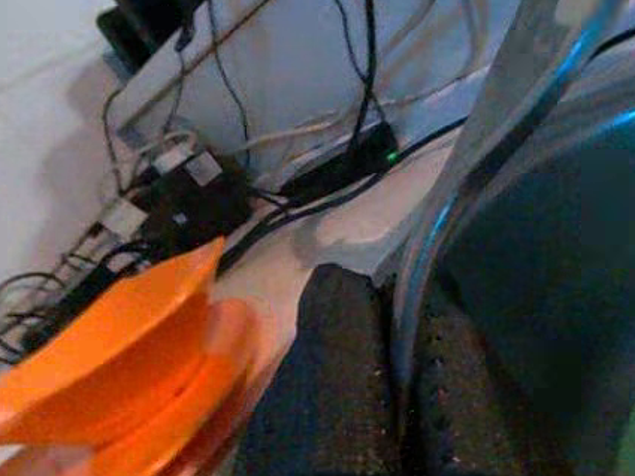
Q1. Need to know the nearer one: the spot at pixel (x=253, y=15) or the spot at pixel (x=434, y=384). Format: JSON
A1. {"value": "spot at pixel (x=434, y=384)"}

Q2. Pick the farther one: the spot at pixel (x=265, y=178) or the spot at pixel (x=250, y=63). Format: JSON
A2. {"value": "spot at pixel (x=265, y=178)"}

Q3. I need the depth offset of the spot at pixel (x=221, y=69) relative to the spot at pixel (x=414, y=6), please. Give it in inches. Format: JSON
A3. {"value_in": 8.1}

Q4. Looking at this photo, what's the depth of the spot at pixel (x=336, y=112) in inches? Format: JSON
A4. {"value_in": 24.8}

